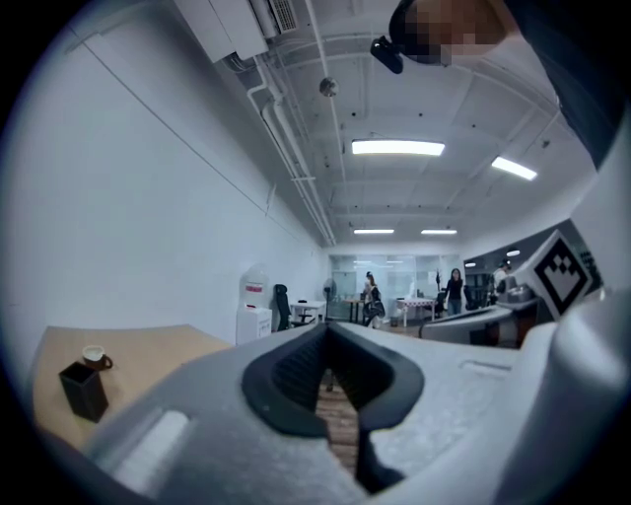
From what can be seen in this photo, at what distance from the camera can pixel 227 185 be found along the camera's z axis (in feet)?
4.511

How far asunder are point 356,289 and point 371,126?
4.516 m

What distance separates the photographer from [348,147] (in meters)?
2.563

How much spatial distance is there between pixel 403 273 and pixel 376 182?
10.499ft

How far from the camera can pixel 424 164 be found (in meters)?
2.692

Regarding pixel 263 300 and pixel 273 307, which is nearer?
pixel 263 300

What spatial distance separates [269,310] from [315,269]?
3.155 meters

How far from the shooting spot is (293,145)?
1.598 metres

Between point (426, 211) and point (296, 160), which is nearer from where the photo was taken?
point (296, 160)

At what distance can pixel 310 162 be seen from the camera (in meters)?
2.389

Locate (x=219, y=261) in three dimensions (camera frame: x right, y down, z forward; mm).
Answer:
(-1018, 113, 1320)

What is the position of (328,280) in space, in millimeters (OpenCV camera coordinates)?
(278, 1052, 5131)

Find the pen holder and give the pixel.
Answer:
(84, 389)

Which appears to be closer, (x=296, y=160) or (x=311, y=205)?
(x=296, y=160)

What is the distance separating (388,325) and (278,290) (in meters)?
3.580

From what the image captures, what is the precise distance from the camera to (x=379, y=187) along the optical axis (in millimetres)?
3731

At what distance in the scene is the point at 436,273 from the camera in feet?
14.855

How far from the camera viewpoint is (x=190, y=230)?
1004mm
